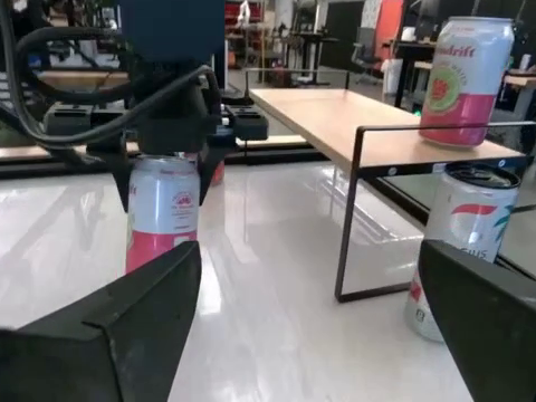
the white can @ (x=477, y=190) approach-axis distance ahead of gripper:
15.7 cm
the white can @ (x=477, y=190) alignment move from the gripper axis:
right: 13.8 cm, then down: 3.1 cm
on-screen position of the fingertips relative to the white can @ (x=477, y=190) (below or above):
below
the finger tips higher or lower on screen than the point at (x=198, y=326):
higher
